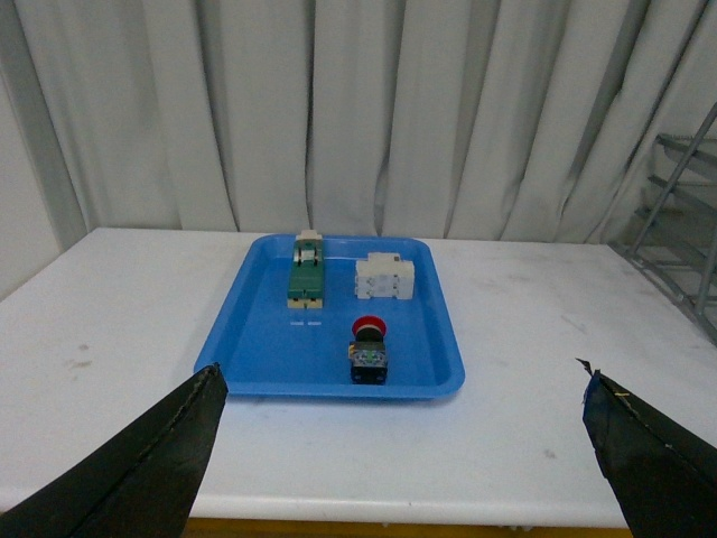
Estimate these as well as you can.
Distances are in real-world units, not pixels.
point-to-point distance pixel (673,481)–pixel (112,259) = 0.728 m
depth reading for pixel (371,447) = 0.392 m
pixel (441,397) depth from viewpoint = 0.444 m
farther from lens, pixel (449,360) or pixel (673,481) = pixel (449,360)
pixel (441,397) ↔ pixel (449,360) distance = 0.037 m
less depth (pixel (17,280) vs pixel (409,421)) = pixel (409,421)
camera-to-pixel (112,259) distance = 0.666 m
